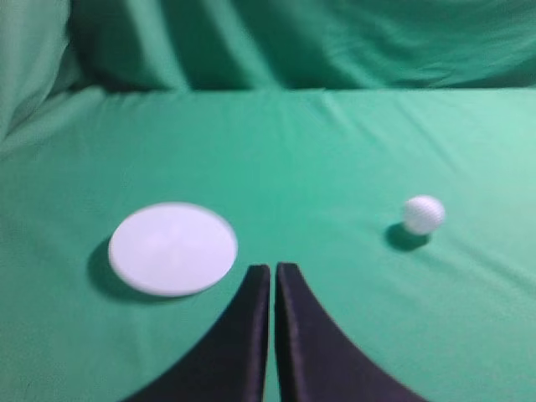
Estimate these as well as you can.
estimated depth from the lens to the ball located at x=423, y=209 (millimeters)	368
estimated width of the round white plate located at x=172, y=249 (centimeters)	10.2
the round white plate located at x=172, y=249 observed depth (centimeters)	34.2
